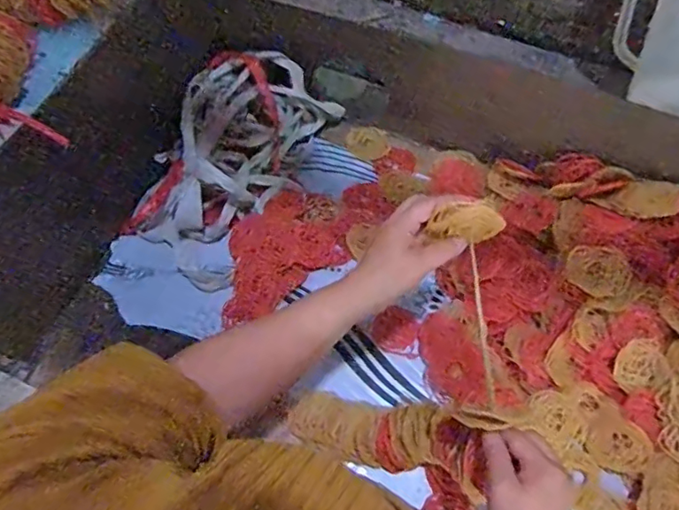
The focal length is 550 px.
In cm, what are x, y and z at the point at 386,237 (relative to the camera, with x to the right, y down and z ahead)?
(4.1, -1.5, 48.5)

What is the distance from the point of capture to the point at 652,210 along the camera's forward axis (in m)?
0.67

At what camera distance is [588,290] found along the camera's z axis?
0.64 metres

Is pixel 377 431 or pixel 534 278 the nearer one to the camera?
pixel 377 431

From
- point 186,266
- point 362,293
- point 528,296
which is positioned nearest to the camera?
point 362,293

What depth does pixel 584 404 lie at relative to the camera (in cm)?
60.8

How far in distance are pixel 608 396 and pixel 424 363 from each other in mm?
206

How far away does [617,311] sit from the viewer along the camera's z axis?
625 millimetres

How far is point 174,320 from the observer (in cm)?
72.6

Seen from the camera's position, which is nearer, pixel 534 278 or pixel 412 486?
pixel 412 486

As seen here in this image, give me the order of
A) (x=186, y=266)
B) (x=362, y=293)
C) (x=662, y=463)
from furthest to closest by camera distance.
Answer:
(x=186, y=266), (x=662, y=463), (x=362, y=293)

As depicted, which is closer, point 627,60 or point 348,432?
point 348,432

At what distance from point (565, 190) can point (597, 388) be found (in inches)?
10.10

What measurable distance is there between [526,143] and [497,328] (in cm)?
27.7

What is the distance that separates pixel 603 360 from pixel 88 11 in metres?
0.70

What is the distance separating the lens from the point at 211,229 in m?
0.75

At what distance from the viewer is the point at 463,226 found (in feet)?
1.60

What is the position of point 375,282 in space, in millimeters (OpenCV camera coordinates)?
(31, 23, 473)

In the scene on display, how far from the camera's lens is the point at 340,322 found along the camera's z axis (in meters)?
0.47

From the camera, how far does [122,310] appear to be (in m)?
0.73

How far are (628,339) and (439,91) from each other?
42.8 centimetres

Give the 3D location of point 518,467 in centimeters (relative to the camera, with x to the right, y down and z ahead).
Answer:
(14.6, 17.3, 44.5)

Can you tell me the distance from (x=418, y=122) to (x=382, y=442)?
46.5 centimetres
